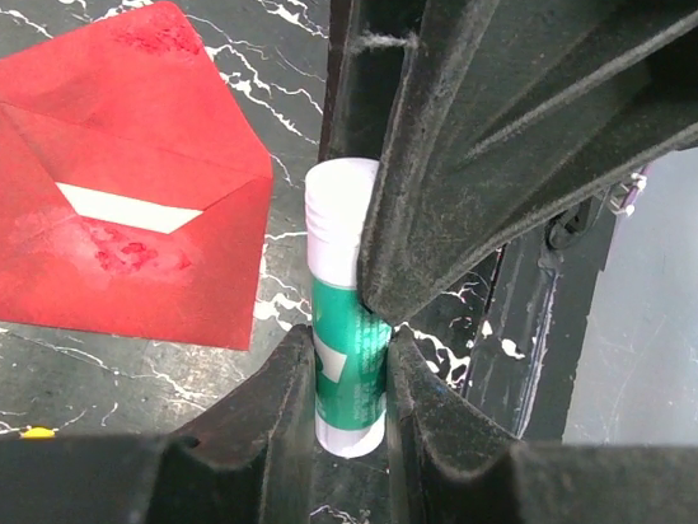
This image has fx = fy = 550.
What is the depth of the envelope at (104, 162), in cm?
30.3
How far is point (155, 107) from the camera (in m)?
0.317
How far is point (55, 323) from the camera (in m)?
0.282
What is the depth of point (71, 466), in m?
0.033
